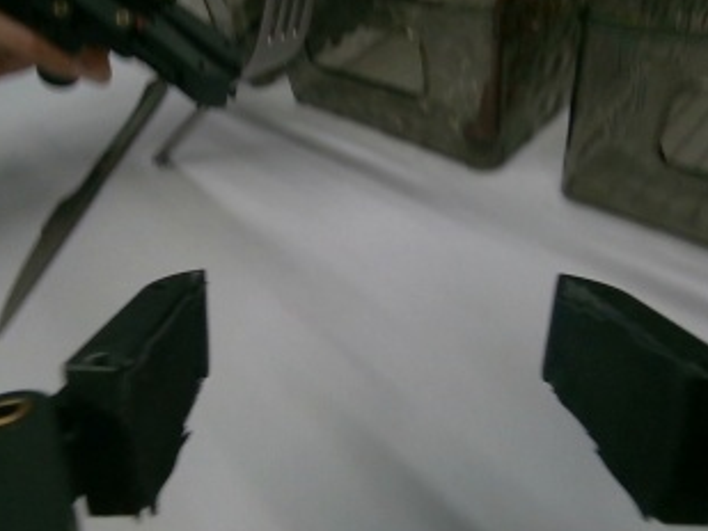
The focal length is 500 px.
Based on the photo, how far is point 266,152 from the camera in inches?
11.21

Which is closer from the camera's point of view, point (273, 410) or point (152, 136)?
point (273, 410)

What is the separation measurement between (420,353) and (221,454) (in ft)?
0.253

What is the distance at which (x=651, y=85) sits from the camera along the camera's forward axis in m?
0.163

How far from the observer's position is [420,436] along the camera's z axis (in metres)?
0.159

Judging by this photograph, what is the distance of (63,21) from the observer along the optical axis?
19.1 cm

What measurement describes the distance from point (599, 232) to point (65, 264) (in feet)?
0.829

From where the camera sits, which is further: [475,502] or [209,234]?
[209,234]

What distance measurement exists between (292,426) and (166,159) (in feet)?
0.664

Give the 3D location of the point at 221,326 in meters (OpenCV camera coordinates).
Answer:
(-0.055, 0.025, 0.205)

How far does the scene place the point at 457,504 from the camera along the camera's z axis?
0.472ft

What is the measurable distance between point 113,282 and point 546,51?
224 mm

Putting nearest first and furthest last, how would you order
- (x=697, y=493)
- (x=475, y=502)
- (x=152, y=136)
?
(x=697, y=493) → (x=475, y=502) → (x=152, y=136)

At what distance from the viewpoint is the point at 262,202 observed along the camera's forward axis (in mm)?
254

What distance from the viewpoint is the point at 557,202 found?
0.215 meters

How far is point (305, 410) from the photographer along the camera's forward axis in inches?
6.79

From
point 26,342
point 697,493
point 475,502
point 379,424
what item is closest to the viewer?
point 697,493

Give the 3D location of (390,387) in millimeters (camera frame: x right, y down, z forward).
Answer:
(12, 42, 172)

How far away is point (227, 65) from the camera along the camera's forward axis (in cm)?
21.0

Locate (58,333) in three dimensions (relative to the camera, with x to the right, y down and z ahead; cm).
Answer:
(-13.5, 3.1, 22.0)

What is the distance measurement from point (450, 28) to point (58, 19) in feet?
0.509

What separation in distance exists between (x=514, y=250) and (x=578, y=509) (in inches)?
3.82
